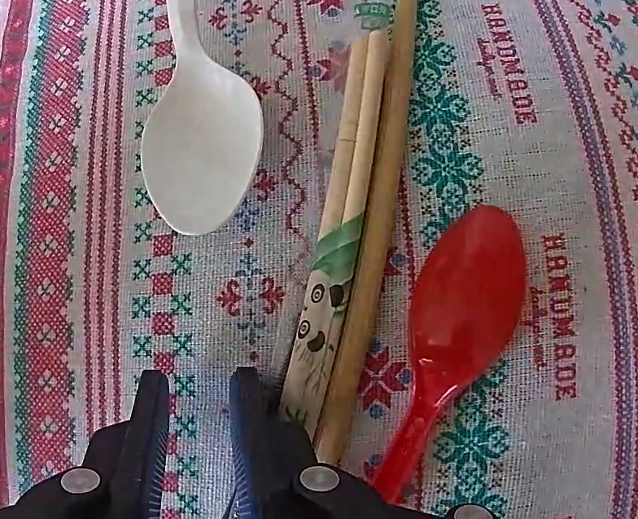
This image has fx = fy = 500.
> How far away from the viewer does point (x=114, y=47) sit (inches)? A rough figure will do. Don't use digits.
six inches
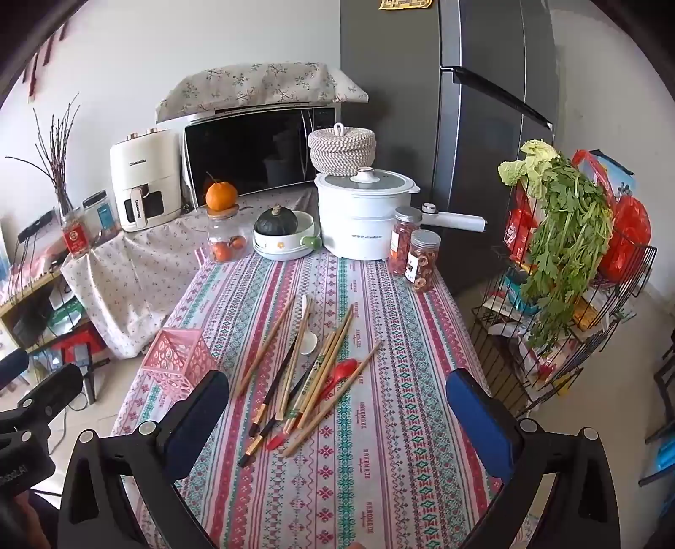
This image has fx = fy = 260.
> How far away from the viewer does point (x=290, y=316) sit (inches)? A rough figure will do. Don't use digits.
eighteen inches
